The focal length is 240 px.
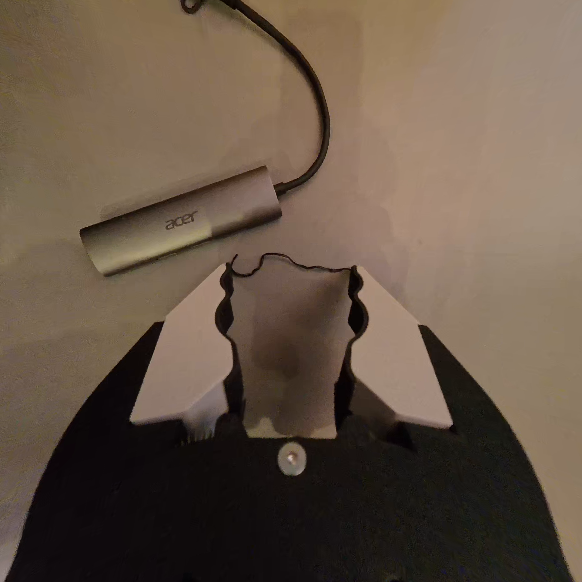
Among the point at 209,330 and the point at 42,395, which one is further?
the point at 42,395

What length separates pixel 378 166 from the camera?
0.154m

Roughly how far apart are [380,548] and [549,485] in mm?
215

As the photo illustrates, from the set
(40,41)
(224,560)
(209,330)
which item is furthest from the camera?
(40,41)

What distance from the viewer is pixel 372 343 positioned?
8.2cm

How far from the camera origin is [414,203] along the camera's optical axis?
155 mm

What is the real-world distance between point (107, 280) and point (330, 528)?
0.169 metres

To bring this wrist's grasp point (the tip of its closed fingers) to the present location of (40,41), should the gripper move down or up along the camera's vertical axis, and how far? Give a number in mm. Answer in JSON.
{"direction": "up", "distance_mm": 134}

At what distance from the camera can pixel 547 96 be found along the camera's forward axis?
155 millimetres

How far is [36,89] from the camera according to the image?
0.146 meters

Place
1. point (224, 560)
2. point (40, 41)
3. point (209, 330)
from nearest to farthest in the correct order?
point (224, 560) → point (209, 330) → point (40, 41)

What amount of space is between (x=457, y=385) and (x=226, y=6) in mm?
231

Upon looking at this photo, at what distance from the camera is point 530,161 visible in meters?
0.155

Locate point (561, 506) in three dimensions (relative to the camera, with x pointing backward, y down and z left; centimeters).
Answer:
(-16.0, 14.1, -17.8)

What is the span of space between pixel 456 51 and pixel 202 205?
0.605 feet

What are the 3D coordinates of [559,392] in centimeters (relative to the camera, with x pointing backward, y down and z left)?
(-15.9, 6.6, -17.5)

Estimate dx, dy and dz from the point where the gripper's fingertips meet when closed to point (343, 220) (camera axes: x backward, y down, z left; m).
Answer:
(-0.002, -0.030, -0.033)

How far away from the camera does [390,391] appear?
0.067 m

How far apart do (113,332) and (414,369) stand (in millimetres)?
167

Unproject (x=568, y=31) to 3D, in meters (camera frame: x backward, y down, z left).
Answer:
(-0.154, -0.163, -0.174)

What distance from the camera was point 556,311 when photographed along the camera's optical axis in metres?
0.158

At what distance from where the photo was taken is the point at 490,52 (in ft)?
0.502

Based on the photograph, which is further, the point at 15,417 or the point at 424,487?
the point at 15,417

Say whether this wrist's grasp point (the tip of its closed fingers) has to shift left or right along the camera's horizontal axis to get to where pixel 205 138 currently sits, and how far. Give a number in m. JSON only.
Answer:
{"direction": "left", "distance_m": 0.053}

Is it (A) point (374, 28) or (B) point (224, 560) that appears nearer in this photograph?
(B) point (224, 560)

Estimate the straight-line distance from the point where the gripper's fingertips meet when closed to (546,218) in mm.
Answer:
167

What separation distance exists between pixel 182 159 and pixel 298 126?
74 mm
